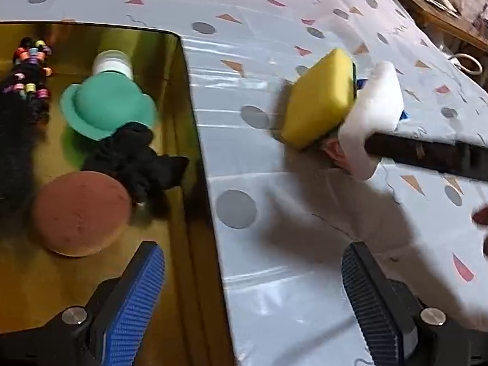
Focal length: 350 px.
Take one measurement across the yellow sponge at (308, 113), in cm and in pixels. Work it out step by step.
Physical size ≈ 10.3 cm
Edges: (285, 144), (351, 60)
Size in the image = sqrt((351 - 285)^2 + (144 - 60)^2) = 107 px
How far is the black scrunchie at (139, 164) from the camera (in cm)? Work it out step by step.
Physical size ≈ 5.3 cm
Edges: (102, 139), (172, 188)
Size in the image = sqrt((172 - 102)^2 + (188 - 139)^2) = 85 px
Depth = focal length * physical size / size in the image = 350 * 5.3 / 85 = 21.8 cm
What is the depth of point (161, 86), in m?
0.308
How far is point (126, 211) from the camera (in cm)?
16.9
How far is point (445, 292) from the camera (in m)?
0.262
